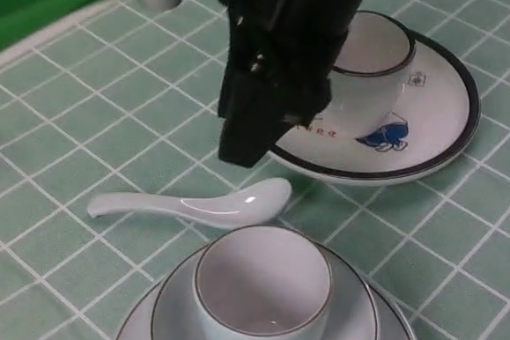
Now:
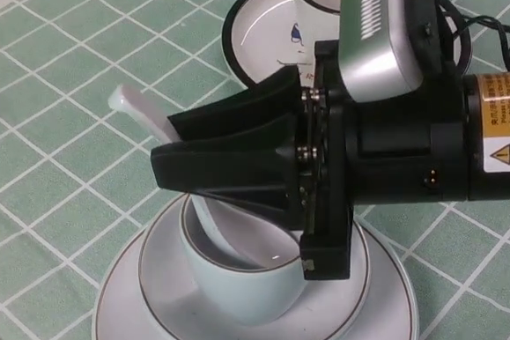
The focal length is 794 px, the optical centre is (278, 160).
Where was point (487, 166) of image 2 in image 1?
moved
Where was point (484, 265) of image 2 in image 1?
[492, 328]
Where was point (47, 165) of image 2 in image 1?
[61, 215]
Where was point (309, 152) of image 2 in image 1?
moved
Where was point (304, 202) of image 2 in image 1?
moved
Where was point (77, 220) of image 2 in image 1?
[89, 272]
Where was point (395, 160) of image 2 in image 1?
moved
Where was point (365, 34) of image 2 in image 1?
moved
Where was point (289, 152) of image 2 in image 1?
moved
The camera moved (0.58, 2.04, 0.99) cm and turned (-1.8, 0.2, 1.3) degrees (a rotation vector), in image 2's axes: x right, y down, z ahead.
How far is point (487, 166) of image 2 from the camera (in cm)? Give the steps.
Same point in image 1: it moved, so can't triangulate
Depth ≈ 33.3 cm
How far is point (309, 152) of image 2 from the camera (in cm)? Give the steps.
Same point in image 1: it moved, so can't triangulate
Depth ≈ 33.6 cm
